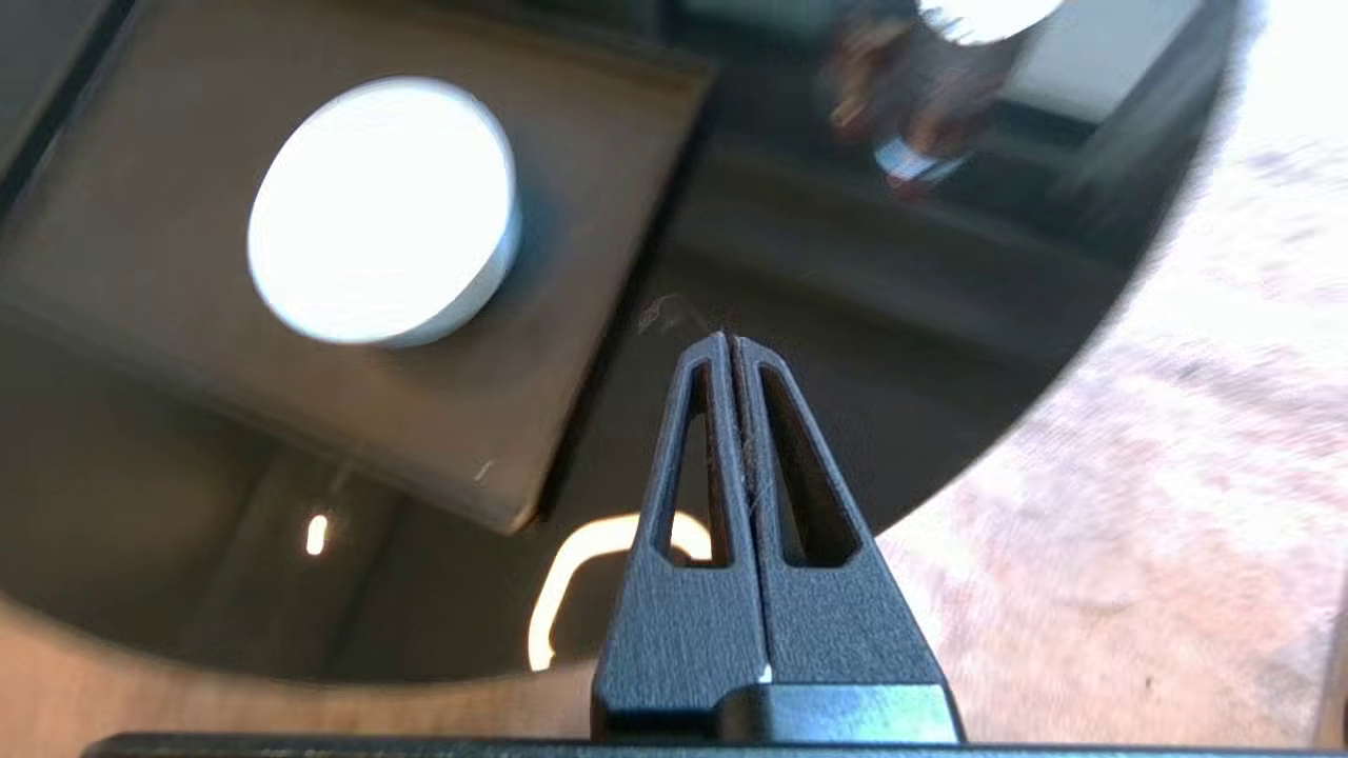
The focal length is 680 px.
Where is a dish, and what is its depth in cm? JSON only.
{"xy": [384, 210], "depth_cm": 34.5}
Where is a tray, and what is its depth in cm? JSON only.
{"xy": [591, 210], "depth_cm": 35.0}
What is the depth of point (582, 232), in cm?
34.8
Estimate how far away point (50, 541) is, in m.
0.34
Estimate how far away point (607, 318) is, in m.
0.34
